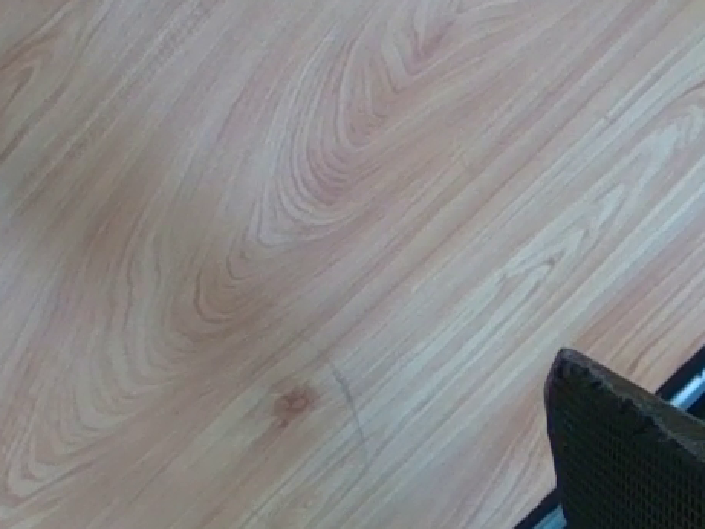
closer to viewer the spot at pixel (35, 132) vs the spot at pixel (100, 490) - The spot at pixel (35, 132).
depth reading for the spot at pixel (80, 230) - 286mm.
distance the spot at pixel (479, 401) to the spot at pixel (349, 433) - 50mm.
larger camera distance the spot at pixel (479, 401) or the spot at pixel (150, 80) - The spot at pixel (479, 401).
the spot at pixel (652, 309) distance to camera - 375mm.
